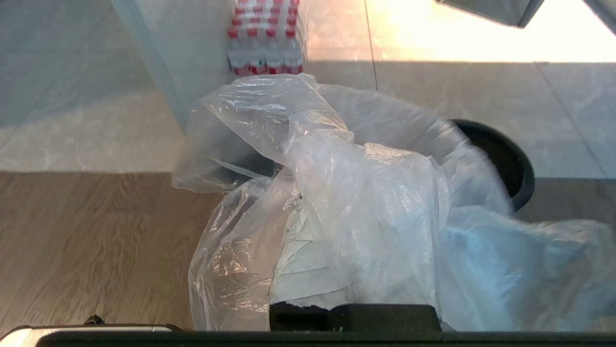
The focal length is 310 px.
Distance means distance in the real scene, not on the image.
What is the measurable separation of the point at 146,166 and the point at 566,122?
4.387 feet

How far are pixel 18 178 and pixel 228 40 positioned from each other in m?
0.74

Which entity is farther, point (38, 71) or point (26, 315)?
point (38, 71)

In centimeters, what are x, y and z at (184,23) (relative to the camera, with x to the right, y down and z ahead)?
(-28.3, -34.7, 70.3)

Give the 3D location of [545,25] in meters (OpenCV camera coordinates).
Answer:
(1.029, -0.656, 1.331)

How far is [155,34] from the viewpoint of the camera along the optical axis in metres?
0.59

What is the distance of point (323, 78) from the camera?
1137mm

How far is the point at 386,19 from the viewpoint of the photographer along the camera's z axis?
1.37 metres

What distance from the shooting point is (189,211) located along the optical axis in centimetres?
83.3

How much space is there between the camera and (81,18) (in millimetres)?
1420

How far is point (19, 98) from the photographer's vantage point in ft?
3.65

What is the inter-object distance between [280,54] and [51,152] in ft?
2.56

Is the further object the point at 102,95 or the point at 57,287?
the point at 102,95

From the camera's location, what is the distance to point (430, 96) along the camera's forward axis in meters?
1.07

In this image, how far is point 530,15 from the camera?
1283 millimetres

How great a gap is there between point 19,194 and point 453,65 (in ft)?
4.86

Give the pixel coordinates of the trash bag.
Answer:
(347,212)

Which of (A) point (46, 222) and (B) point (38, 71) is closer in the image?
(A) point (46, 222)
